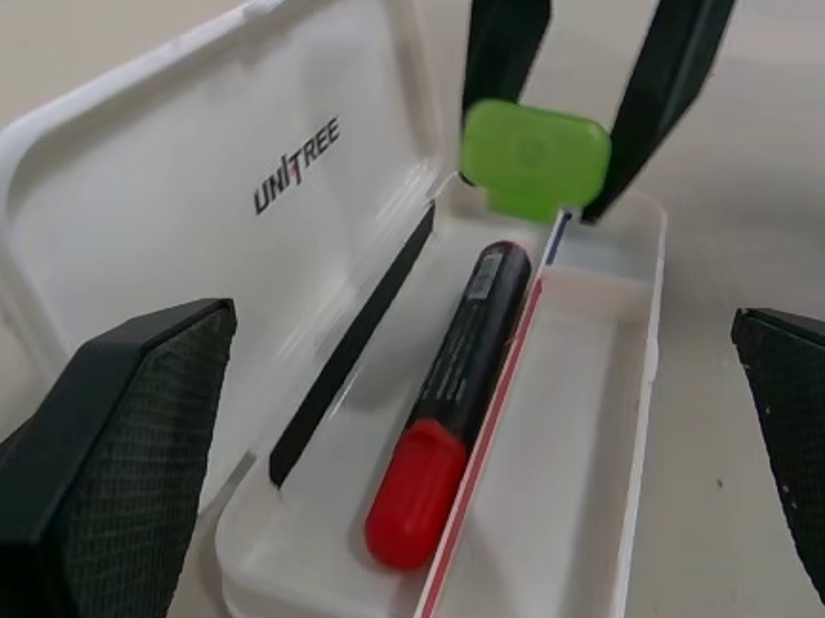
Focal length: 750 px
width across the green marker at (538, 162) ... 3 cm
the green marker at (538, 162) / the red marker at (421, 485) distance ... 8 cm
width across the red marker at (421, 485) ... 2 cm
